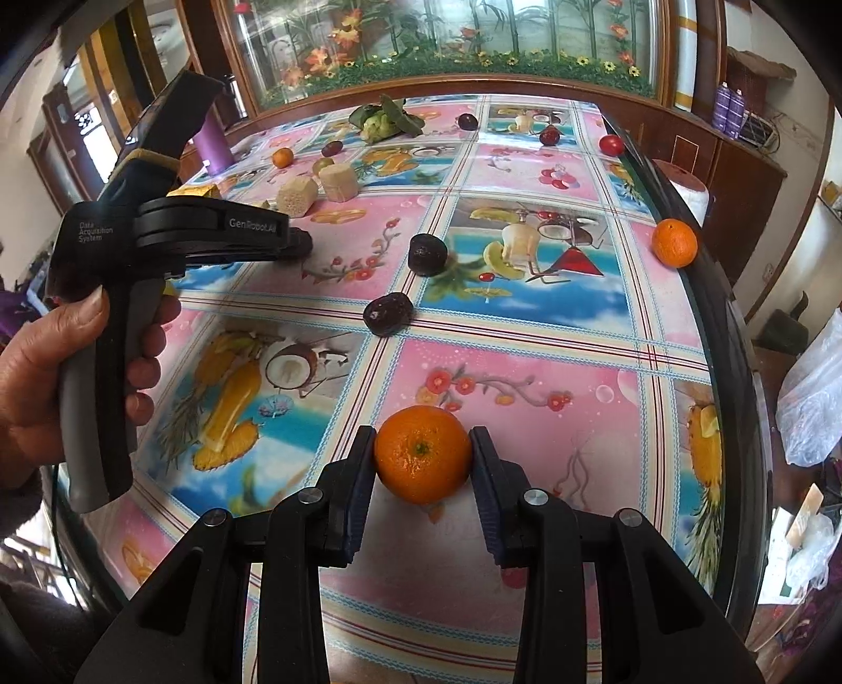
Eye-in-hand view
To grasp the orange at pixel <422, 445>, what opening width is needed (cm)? 3.2 centimetres.
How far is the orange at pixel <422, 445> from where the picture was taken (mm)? 98 millimetres.
